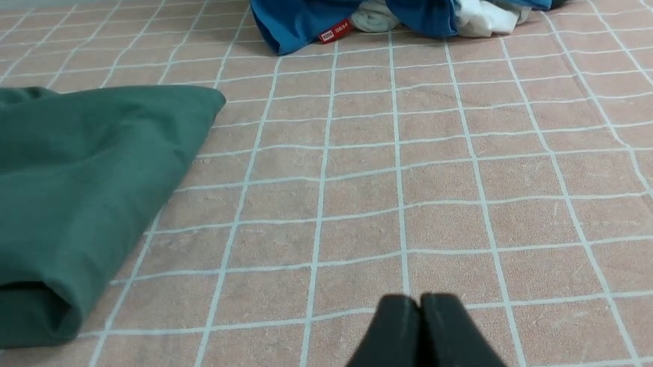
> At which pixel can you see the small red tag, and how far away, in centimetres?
x=332, y=33, 60.7 cm
